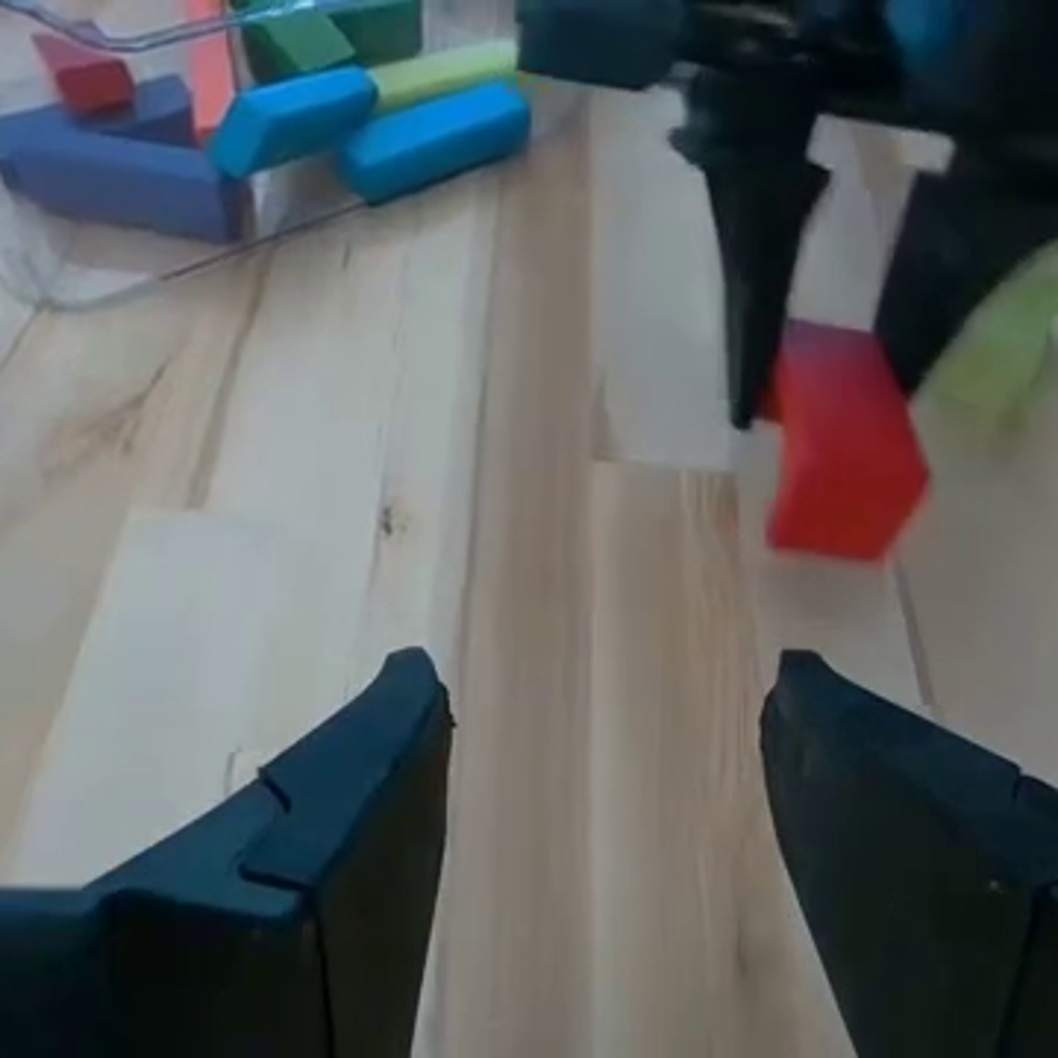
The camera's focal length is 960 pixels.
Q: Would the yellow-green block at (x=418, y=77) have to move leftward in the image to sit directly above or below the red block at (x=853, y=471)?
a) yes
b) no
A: b
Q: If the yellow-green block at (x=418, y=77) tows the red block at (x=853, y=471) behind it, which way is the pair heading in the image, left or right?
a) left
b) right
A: a
